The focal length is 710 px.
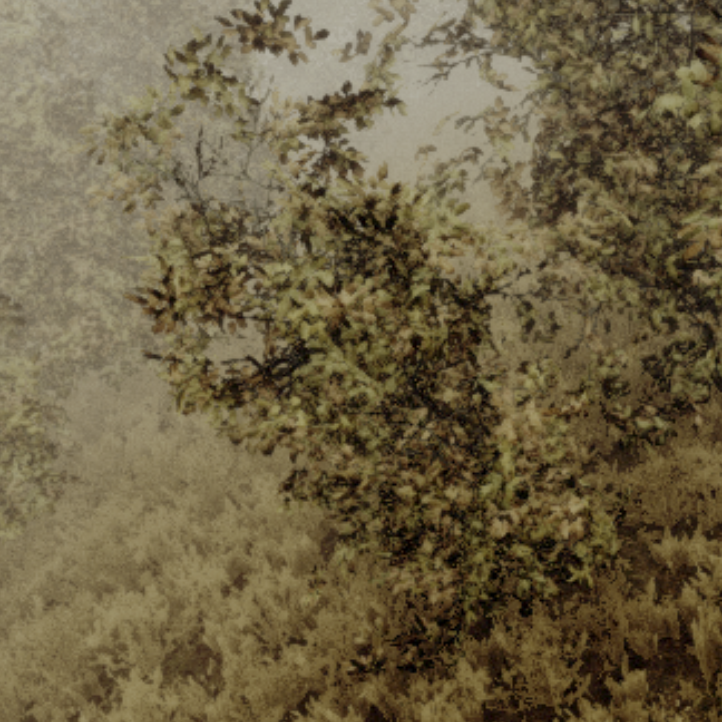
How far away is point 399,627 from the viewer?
5239 millimetres

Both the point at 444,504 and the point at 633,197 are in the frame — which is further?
the point at 633,197

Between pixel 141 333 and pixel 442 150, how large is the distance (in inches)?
417

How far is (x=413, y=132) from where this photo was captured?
21134mm

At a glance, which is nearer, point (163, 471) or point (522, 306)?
point (522, 306)

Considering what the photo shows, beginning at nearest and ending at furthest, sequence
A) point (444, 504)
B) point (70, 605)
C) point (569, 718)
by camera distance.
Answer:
point (444, 504), point (569, 718), point (70, 605)

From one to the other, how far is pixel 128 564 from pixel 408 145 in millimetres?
15227

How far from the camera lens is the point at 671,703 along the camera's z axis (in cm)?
428

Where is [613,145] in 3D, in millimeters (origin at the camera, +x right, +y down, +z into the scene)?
(1714, -1469, 4593)

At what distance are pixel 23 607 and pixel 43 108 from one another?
5015 mm

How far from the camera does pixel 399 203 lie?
104 inches

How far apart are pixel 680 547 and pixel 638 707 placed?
1311 millimetres

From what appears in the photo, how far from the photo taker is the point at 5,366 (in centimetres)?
650

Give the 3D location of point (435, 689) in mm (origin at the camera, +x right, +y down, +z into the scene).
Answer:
(472, 1962, 4627)

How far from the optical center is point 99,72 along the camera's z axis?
33.8ft

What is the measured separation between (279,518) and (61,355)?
11.5 feet

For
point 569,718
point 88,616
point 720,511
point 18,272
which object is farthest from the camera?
point 18,272

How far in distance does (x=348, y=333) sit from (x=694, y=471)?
3279 mm

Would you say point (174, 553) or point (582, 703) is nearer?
point (582, 703)

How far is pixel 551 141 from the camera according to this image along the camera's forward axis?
538 centimetres

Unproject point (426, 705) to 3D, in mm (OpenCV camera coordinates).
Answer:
(387, 1907, 4305)

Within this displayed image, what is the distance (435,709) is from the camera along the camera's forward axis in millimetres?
4718

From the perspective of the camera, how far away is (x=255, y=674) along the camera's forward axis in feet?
16.4
